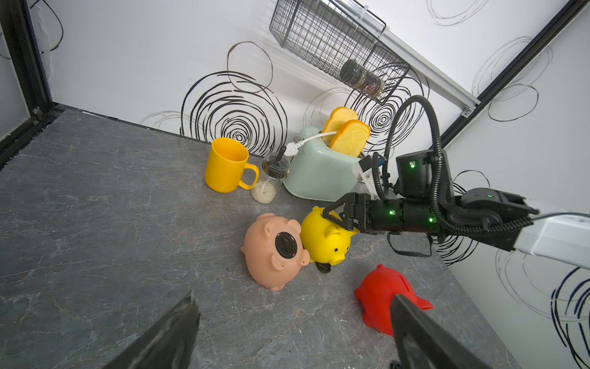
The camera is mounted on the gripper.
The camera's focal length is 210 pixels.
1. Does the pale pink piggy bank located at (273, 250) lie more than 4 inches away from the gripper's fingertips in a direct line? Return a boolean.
true
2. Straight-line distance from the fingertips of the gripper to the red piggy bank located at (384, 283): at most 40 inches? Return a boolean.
true
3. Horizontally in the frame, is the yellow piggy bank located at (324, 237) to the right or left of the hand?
right
